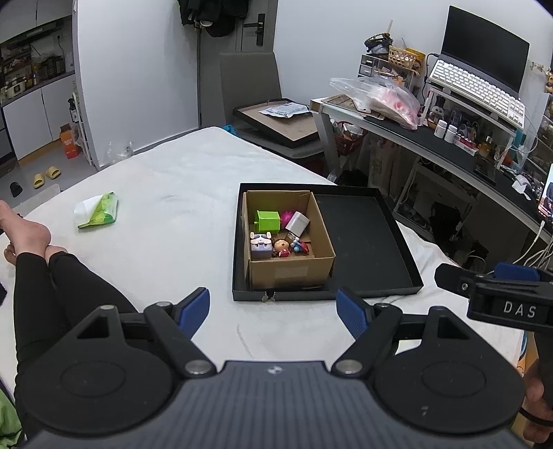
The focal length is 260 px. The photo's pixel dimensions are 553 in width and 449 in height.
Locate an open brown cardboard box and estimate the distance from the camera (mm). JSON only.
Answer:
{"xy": [294, 271], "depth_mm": 436}

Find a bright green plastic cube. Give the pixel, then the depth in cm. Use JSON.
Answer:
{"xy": [268, 221], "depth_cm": 54.6}

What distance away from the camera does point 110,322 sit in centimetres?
7.3

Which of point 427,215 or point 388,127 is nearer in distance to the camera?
point 388,127

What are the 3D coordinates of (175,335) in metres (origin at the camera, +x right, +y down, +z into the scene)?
(-0.031, 0.034, 0.072)

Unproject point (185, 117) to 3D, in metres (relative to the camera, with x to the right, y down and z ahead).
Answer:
(-0.686, -0.878, 1.782)

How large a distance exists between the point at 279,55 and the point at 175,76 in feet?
2.766

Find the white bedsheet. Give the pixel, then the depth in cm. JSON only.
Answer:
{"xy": [166, 193], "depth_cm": 67.7}

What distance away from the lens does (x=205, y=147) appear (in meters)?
0.890

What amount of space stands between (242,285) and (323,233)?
0.185m

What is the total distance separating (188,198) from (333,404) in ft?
2.225

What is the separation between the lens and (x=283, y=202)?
1.870ft

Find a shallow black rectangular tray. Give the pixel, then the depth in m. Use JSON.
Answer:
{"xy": [366, 242], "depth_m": 0.596}

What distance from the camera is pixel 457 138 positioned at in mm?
615

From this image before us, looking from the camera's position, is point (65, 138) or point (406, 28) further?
point (65, 138)

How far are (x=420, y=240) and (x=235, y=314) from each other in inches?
19.77

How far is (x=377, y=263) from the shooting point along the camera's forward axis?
1.806 ft

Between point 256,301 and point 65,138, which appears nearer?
point 256,301

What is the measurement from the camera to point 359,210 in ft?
2.227

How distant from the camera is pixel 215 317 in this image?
0.431m

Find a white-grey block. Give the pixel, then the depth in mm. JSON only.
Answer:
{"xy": [297, 224], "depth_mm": 554}

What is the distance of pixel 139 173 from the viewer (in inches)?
29.54
